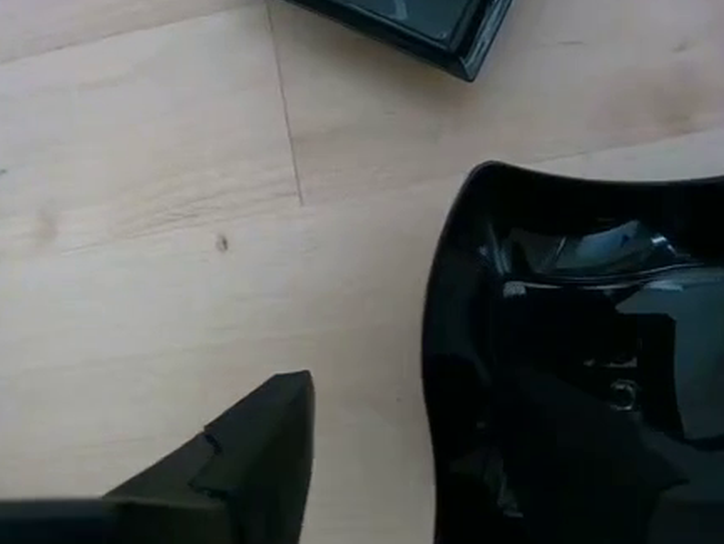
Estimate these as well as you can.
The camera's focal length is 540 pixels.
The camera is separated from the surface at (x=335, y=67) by 11.9 cm.
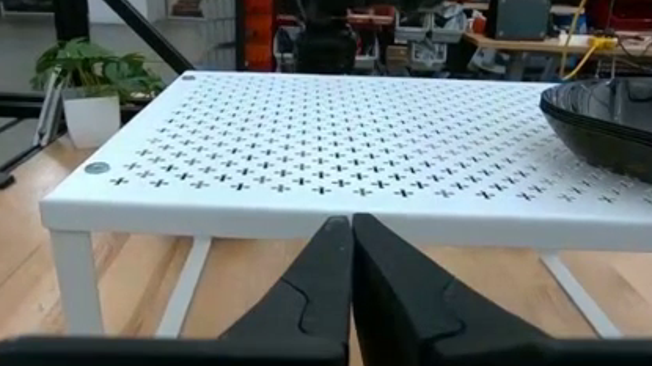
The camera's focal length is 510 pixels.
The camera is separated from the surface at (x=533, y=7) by 264.1 cm.
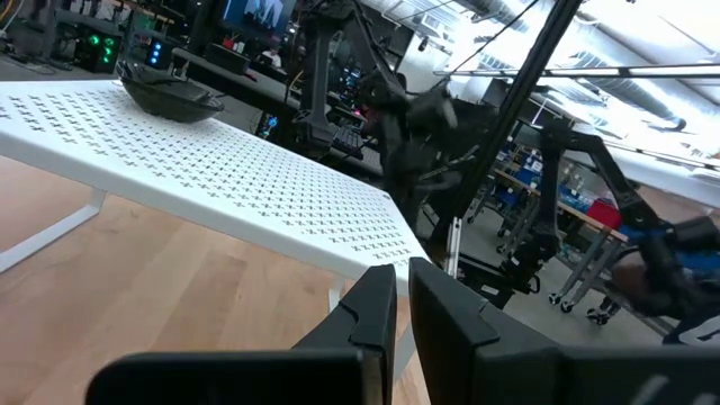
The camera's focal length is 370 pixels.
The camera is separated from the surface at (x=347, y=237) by 25.9 cm.
